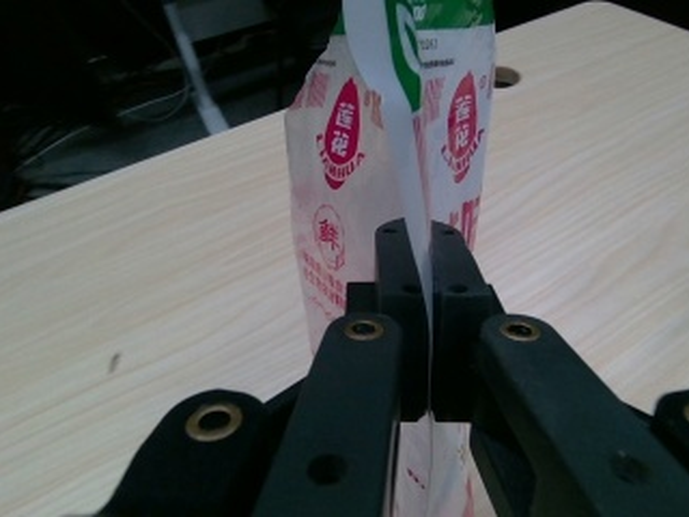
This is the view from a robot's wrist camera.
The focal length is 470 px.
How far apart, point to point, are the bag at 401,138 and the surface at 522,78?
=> The straight-line distance between the bag at 401,138 and the surface at 522,78 is 0.482 meters.
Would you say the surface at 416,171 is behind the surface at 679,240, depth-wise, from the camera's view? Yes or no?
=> No
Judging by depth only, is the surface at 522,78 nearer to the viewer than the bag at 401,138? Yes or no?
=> No
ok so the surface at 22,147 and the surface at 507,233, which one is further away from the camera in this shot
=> Looking at the surface at 22,147 and the surface at 507,233, the one further back is the surface at 22,147.
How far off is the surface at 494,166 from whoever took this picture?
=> The image puts the surface at 494,166 at a depth of 0.405 meters.
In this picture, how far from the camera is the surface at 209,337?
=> In this image, the depth of the surface at 209,337 is roughly 0.324 meters.
